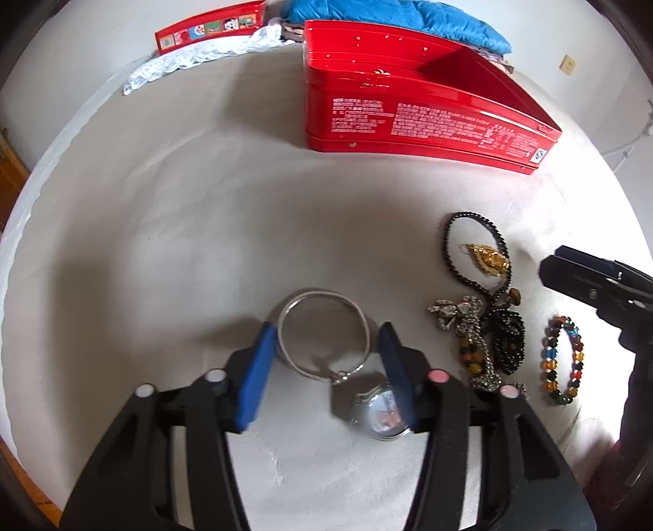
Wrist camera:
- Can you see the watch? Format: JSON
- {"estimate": true}
